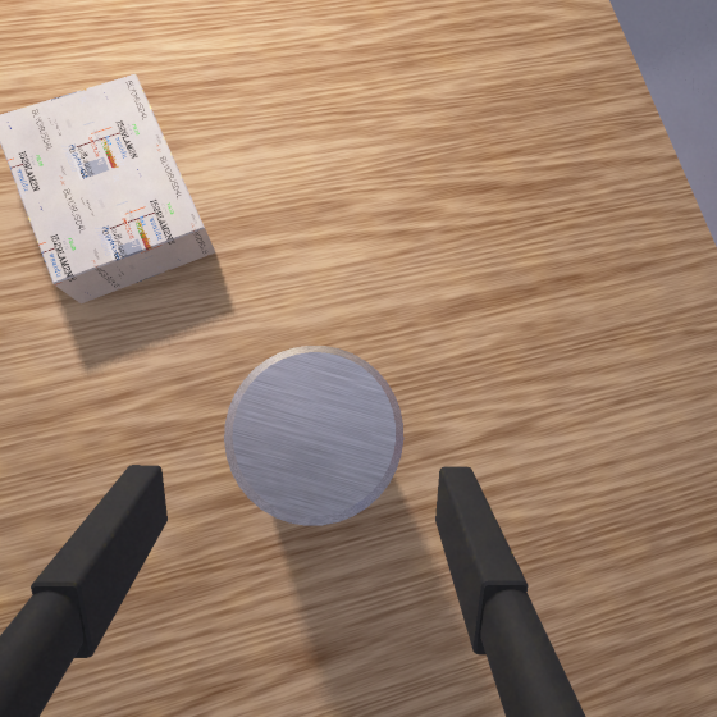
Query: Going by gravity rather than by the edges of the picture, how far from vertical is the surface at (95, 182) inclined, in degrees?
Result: 90 deg
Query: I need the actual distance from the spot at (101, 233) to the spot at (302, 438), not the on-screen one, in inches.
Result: 7.5 in
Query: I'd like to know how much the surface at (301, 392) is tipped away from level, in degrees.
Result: 0 deg
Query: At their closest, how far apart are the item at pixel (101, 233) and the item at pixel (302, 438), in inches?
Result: 4.2 in
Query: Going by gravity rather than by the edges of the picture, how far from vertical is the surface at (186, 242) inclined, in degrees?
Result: 1 deg
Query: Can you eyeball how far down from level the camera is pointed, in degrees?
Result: 76 deg
